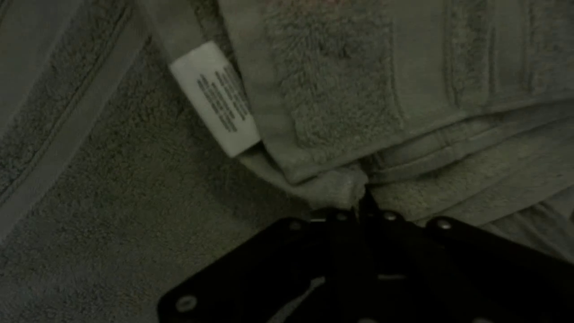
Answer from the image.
<question>Measure the width of the white printed label seen at <215, 99> from the image.
A. 8.8 cm
B. 2.3 cm
C. 4.5 cm
D. 1.2 cm</question>
<answer>B</answer>
<question>I need the length of the white printed label seen at <215, 99>.
A. 5.0 cm
B. 8.5 cm
C. 2.9 cm
D. 1.7 cm</question>
<answer>A</answer>
<question>How far away does the white printed label seen at <215, 99> sit from the point where this was shot?
A. 3.6 cm
B. 29.9 cm
C. 14.8 cm
D. 7.3 cm</question>
<answer>C</answer>
